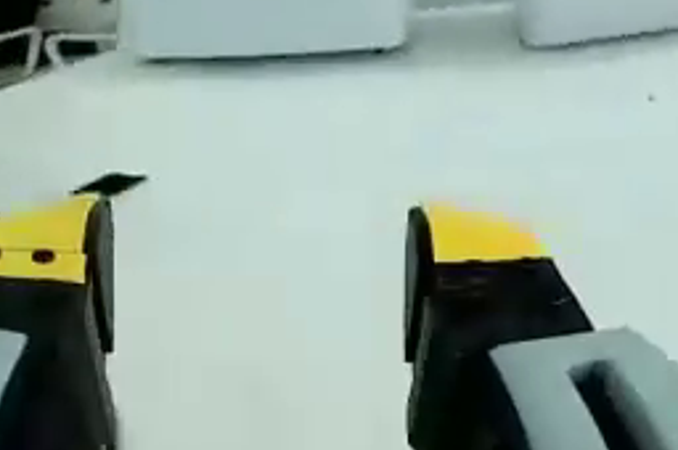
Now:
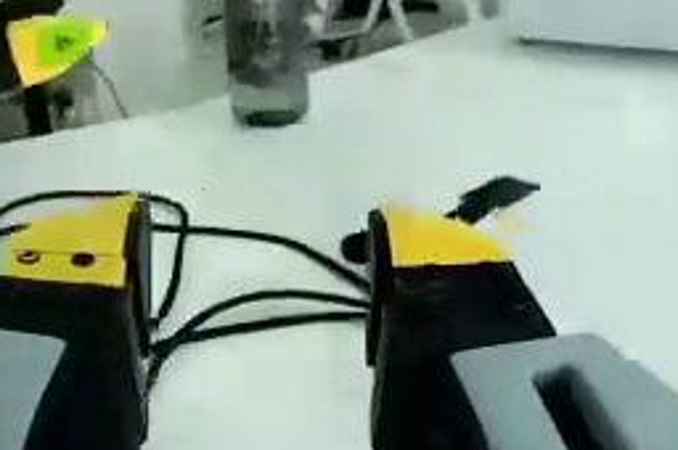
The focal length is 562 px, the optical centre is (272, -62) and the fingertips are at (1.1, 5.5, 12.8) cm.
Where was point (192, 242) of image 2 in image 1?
out of view
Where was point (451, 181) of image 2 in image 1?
[63, 181]
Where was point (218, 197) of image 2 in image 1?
out of view
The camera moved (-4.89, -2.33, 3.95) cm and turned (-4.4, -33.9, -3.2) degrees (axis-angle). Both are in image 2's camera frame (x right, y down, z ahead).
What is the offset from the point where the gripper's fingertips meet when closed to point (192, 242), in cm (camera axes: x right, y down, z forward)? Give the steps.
In image 1: out of view, so can't triangulate
Estimated depth ≈ 27.5 cm
Right of the camera ≈ -4.4 cm
Down from the camera ≈ 16.8 cm
From the fingertips = (right, down, depth) - fingertips = (-4.4, 16.8, 27.5) - (1.1, 5.5, 12.8) = (-5.5, 11.3, 14.7) cm
Is that point where the fingertips would close? no
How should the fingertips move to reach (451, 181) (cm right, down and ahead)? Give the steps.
In image 1: (63, 181)
Lens distortion: large, but it mostly cancels out here
Without the rotation = (63, 181) rotated by (4.4, 33.9, 3.2) degrees = (397, 120)
Parallax in y = 120 - 181 = -61 px
Pixels from centre = 120 - (-62) = 182 px
Depth = (focal length × move down - pixels from centre × move ahead) / parallax = (562 × (-2.33) - 182 × 3.95) / (-61) = (-1309.46 - 718.9) / (-61) = -2028.36 / (-61) = 33.3 cm
Right of the camera ≈ 11.8 cm
Down from the camera ≈ 16.1 cm
From the fingertips = (right, down, depth) - fingertips = (11.8, 16.1, 33.3) - (1.1, 5.5, 12.8) = (10.7, 10.6, 20.5) cm
Is that point where the fingertips would close? no
